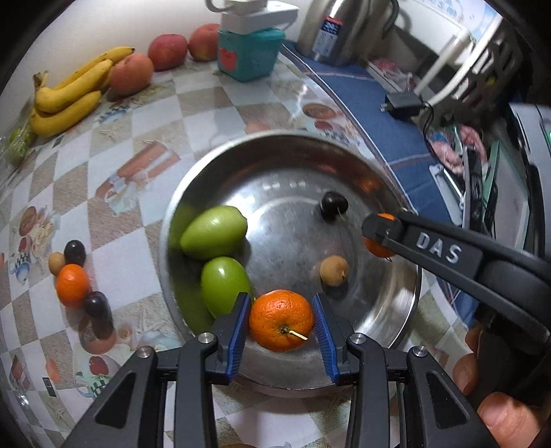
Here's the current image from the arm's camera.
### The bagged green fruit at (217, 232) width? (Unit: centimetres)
5.0

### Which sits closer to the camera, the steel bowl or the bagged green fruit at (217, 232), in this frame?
bagged green fruit

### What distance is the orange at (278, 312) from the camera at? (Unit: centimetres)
10.3

